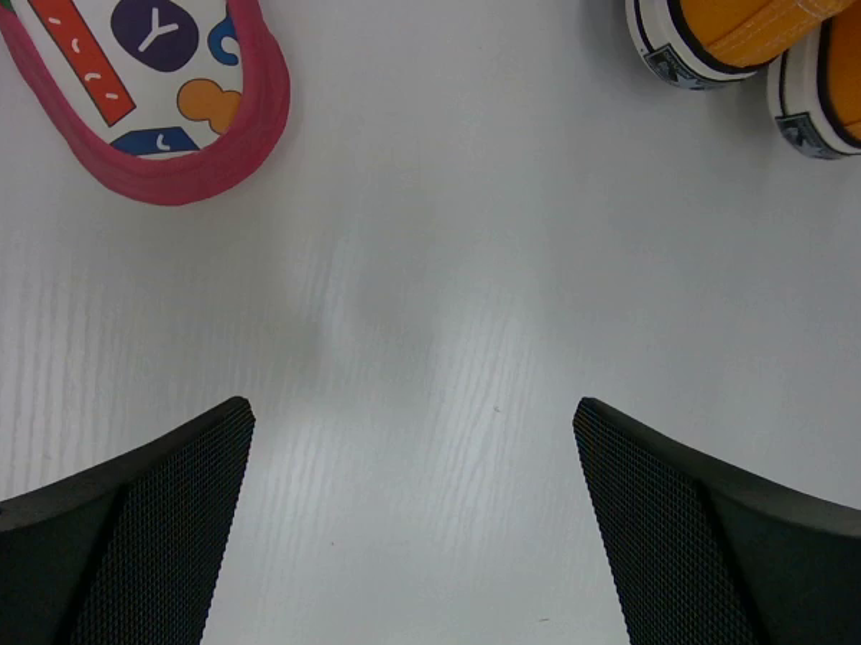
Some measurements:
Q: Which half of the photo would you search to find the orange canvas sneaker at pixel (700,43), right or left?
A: Right.
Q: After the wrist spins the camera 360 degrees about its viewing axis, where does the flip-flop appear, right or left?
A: Left.
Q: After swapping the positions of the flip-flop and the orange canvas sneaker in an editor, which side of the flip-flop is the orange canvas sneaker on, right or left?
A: Left.
